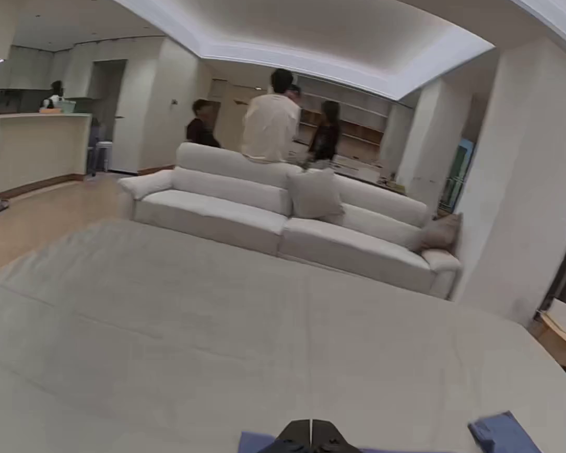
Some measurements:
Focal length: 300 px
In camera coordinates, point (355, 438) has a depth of 0.415 meters.
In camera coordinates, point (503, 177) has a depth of 1.667 meters.
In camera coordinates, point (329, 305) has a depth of 0.918 meters.
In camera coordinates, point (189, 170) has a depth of 2.627 meters.
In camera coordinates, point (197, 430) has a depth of 0.373 meters.
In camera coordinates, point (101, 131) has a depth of 4.779 meters.
